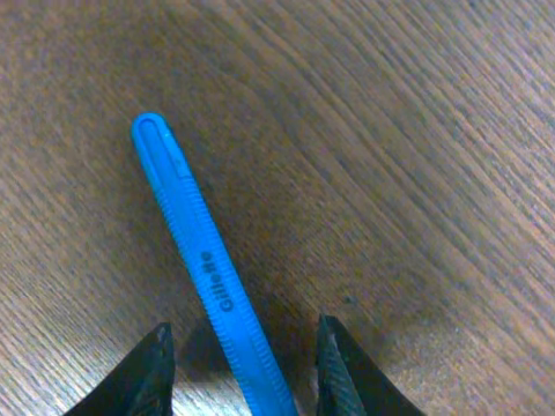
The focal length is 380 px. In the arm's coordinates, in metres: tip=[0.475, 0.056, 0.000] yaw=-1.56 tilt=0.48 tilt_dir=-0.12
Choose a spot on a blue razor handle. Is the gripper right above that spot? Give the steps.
Blue razor handle: at (200, 247)
Where the gripper would land: (229, 345)
Error right in the image ~ -0.007 m
Error up in the image ~ 0.025 m
Image right, in the arm's axes = (cos(yaw), sin(yaw)) = (cos(-1.56), sin(-1.56)) = (0.011, -1.000)
Image up, in the arm's axes = (-sin(yaw), cos(yaw)) = (1.000, 0.011)
Move = error right * image right + error up * image up = -0.007 * (0.011, -1.000) + 0.025 * (1.000, 0.011) = (0.025, 0.007) m
Target = tip + move = (0.475, 0.056) + (0.025, 0.007) = (0.500, 0.063) m
Distance to move = sqrt(0.025**2 + 0.007**2) = 0.026 m
Lined up (within 0.02 m)? 0.026 >= 0.02, so no
